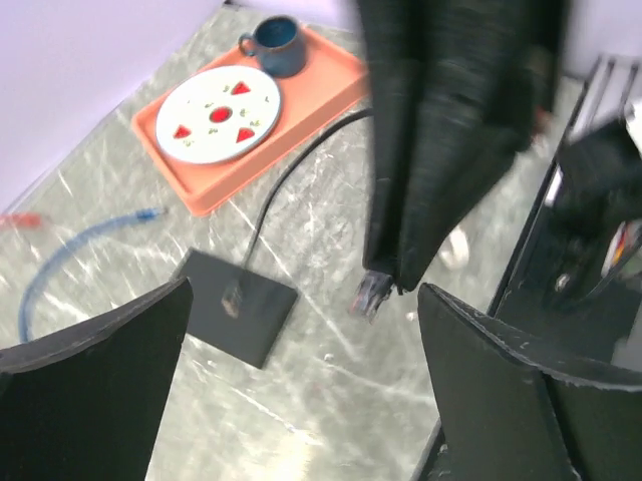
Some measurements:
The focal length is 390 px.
- At what distance from the camera does the spot at pixel x=544, y=403 appear, in centimeters?
- 6.5 centimetres.
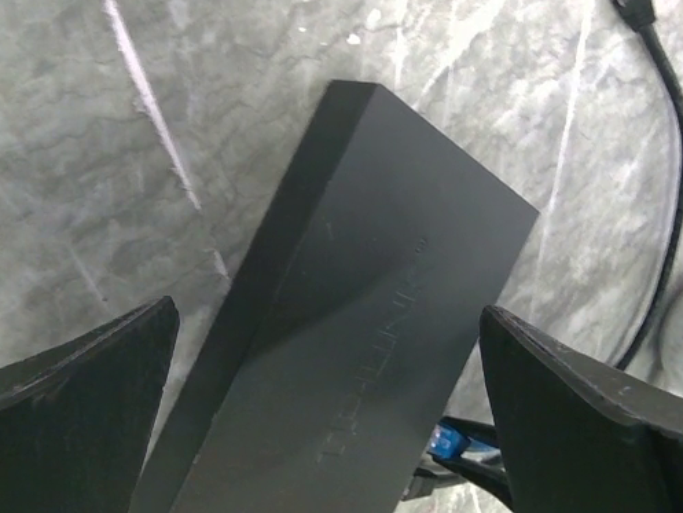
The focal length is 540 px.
- At what distance from the camera does the spot at pixel x=223, y=325 appear, in centimeters?
- 17.1 centimetres.
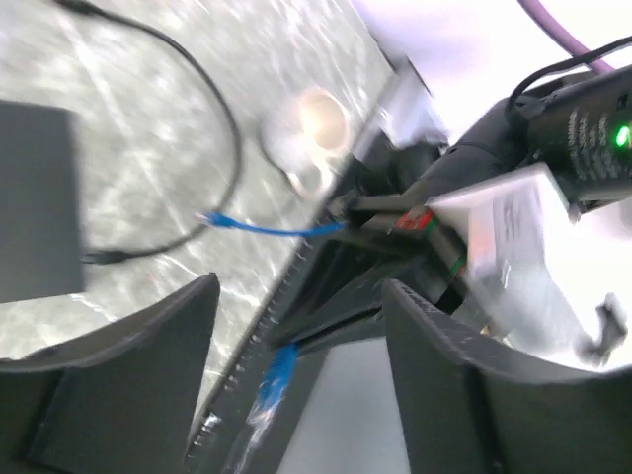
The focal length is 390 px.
- At what distance from the camera does the spot at pixel x=324, y=413 appear, in centimeters?
- 51.7 centimetres.
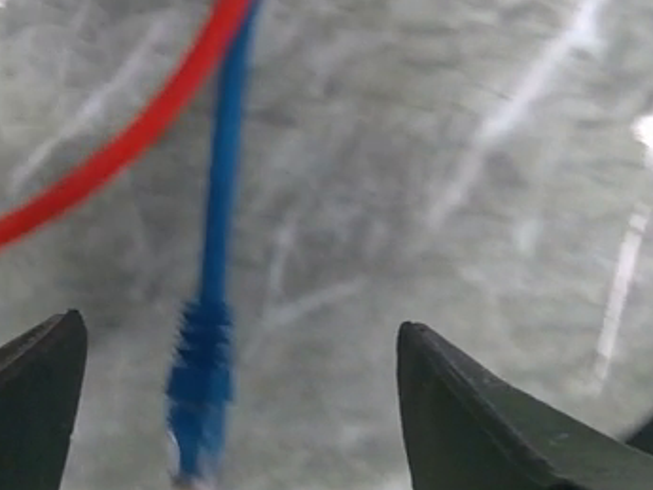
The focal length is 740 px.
- At what distance from the camera does the spot at pixel x=42, y=441 appear, in centimeters?
- 11.9 centimetres.
